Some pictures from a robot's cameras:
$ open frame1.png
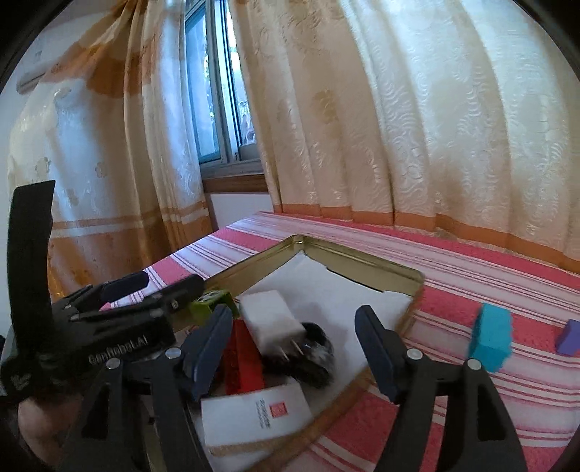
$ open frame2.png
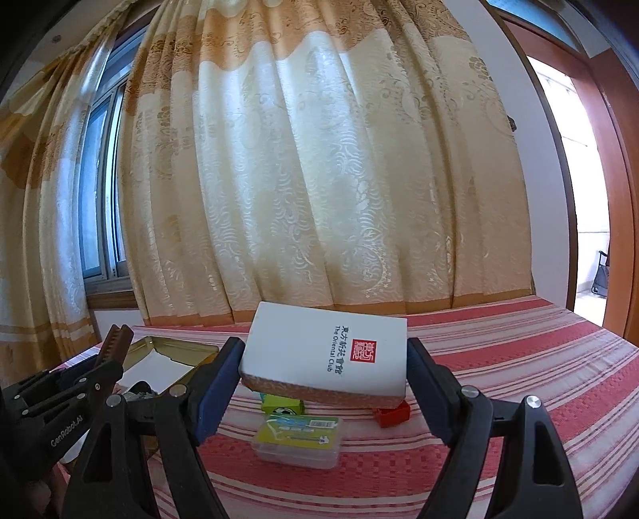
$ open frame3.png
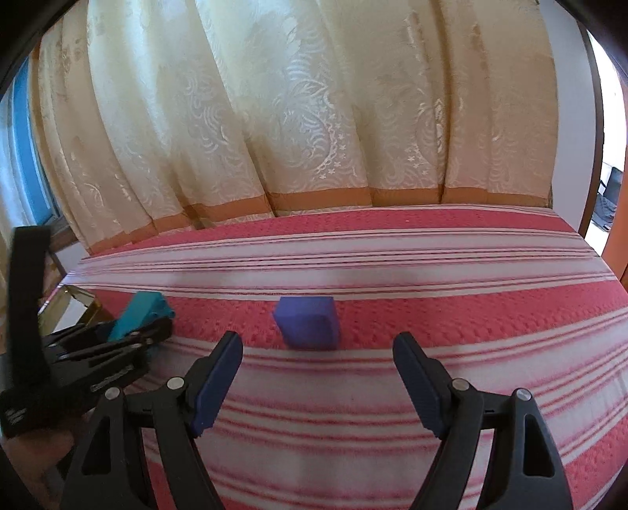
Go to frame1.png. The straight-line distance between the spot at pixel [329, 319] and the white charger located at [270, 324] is 8.8 cm.
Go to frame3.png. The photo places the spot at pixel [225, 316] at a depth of 21.5 cm.
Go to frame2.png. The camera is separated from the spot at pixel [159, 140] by 47.6 cm.
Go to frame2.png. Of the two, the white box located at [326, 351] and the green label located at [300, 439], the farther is the green label.
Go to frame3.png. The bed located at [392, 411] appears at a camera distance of 12.6 cm.
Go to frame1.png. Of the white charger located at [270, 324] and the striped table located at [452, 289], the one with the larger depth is the striped table.
